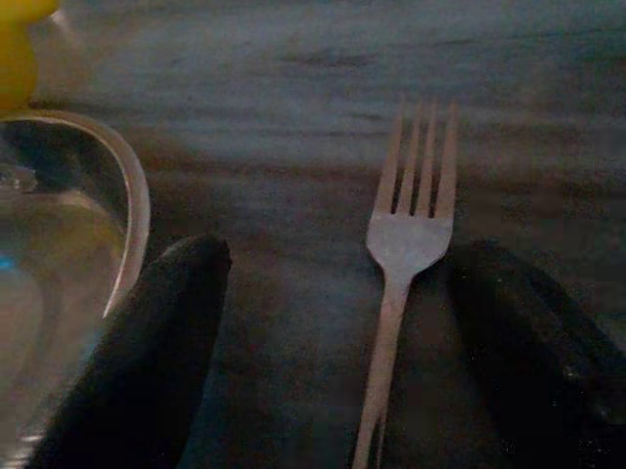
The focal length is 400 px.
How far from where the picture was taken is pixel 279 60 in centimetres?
17.2

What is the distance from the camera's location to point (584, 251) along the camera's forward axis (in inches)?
4.00

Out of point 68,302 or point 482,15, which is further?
point 482,15

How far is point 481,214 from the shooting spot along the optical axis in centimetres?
11.2

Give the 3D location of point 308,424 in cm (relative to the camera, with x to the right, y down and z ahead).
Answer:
(-0.1, 4.4, 8.8)

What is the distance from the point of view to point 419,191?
118 mm

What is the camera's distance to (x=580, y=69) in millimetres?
139

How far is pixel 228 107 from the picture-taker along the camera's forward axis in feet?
0.529

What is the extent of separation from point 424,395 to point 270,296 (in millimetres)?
46

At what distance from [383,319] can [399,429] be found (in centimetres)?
2.4

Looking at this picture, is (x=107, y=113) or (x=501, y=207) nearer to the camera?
(x=501, y=207)

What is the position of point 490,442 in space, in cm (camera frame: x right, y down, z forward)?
(3.7, 4.4, 8.0)

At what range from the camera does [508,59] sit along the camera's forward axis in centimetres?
14.9

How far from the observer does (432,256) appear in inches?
4.02

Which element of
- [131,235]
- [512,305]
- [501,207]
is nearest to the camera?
[512,305]

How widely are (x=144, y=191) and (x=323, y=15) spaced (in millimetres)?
132

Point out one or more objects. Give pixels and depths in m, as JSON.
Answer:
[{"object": "fork", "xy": [406, 259], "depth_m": 0.102}]
